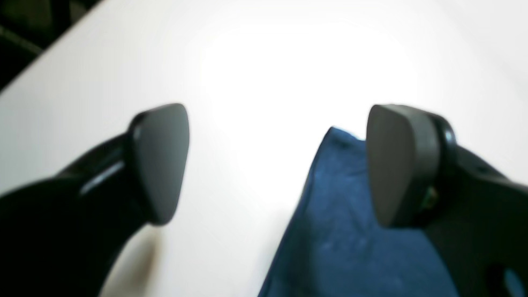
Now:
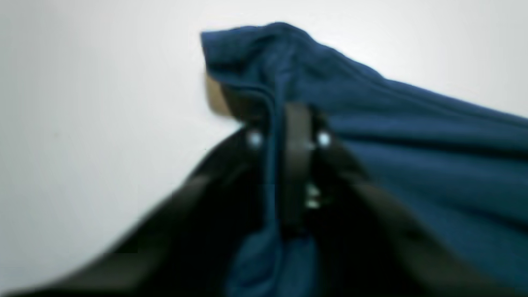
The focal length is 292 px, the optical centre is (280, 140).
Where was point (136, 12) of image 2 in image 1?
[219, 104]
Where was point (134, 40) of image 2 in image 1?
[216, 121]
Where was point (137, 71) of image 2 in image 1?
[217, 141]
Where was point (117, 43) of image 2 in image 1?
[205, 121]
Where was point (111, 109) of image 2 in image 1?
[198, 163]
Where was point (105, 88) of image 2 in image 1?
[195, 149]
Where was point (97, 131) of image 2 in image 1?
[188, 175]
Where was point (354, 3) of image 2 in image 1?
[351, 122]
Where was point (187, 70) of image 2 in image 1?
[248, 146]
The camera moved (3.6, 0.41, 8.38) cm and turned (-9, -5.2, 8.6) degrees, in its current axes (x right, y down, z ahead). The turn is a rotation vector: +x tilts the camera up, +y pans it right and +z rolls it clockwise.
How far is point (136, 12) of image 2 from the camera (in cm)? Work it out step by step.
Same point in image 1: (219, 104)
Lens distortion: small
Corrected for the turn = (219, 104) rotated by (9, 5.2, -8.6) degrees = (237, 65)
Shift in x = 237 − 136 = 101 px
Pixels from centre = 237 − 280 = -43 px
Depth = (focal length × move right − pixels from centre × move ahead) ÷ shift = (292 × 3.6 − (-43) × 8.38) ÷ 101 = (1051.2 − (-360.34)) ÷ 101 = 1411.54 ÷ 101 = 14.0 cm
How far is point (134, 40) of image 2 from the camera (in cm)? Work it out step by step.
Same point in image 1: (216, 121)
Lens distortion: small
Corrected for the turn = (216, 121) rotated by (9, 5.2, -8.6) degrees = (237, 83)
Shift in x = 237 − 134 = 103 px
Pixels from centre = 237 − 280 = -43 px
Depth = (focal length × move right − pixels from centre × move ahead) ÷ shift = (292 × 3.6 − (-43) × 8.38) ÷ 103 = (1051.2 − (-360.34)) ÷ 103 = 1411.54 ÷ 103 = 13.7 cm
